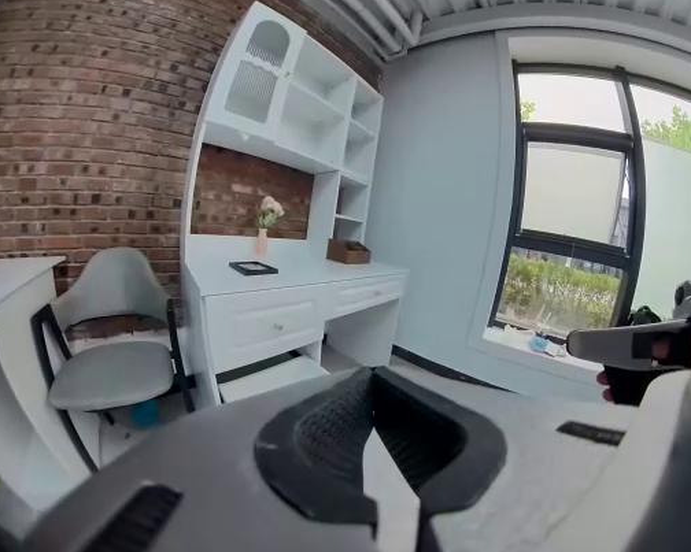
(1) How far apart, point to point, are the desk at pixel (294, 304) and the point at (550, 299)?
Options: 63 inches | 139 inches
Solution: 63 inches
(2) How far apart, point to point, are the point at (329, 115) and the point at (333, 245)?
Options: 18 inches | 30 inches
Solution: 30 inches
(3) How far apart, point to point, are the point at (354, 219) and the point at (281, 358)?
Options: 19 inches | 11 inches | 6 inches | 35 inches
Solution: 35 inches
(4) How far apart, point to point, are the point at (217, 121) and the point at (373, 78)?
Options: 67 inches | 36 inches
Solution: 67 inches
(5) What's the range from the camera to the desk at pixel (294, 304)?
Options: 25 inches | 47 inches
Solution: 25 inches
